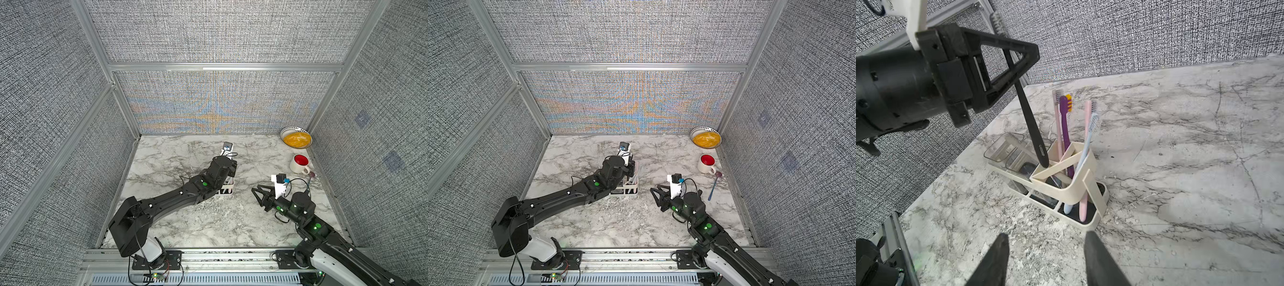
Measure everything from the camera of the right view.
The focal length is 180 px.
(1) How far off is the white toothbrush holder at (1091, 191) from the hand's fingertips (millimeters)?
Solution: 184
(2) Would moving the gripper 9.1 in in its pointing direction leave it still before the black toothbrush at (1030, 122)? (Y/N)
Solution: N.
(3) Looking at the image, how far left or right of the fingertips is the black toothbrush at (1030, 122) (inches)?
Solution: 0.8 to the left
